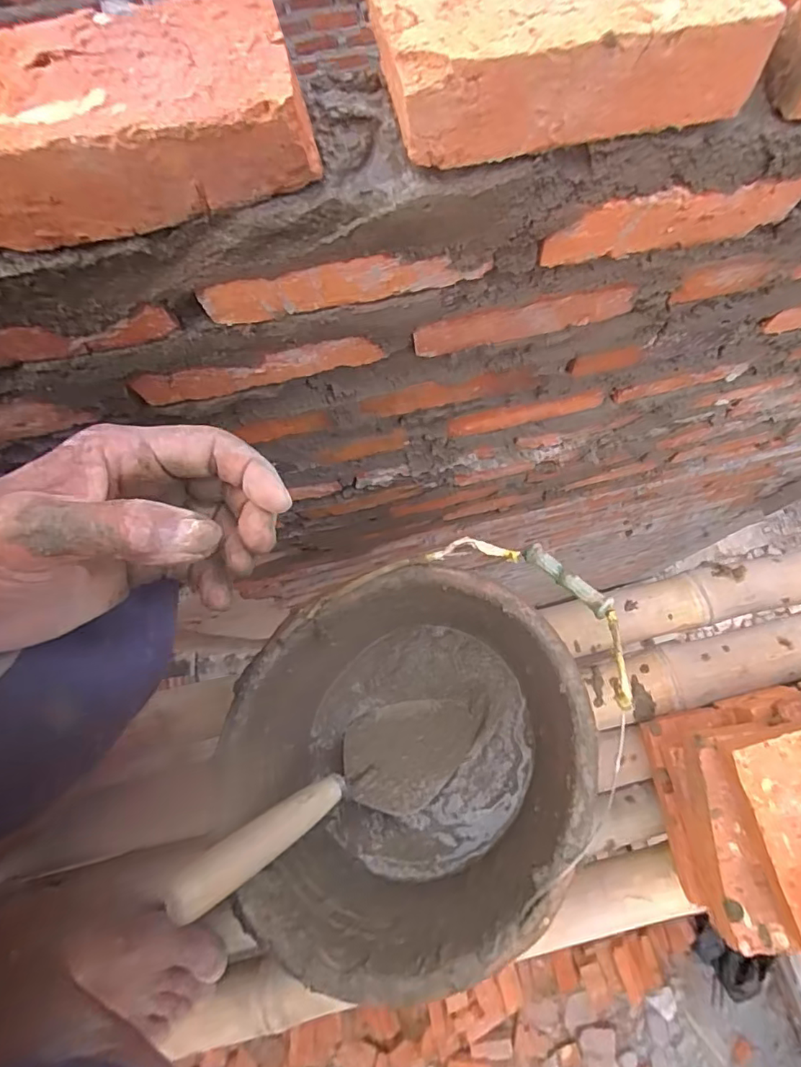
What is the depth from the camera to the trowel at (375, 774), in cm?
42.1
